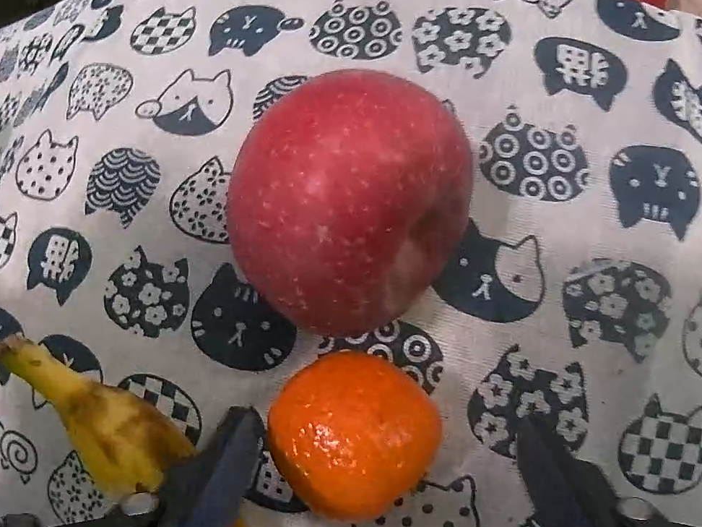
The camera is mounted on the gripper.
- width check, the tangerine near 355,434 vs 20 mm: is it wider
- Yes.
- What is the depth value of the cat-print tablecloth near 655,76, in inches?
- 5.5 in.
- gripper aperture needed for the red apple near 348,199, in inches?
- 2.5 in.
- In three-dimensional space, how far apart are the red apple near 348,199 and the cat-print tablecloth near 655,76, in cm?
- 14.6 cm.
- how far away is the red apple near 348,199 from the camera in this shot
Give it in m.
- 0.094 m.
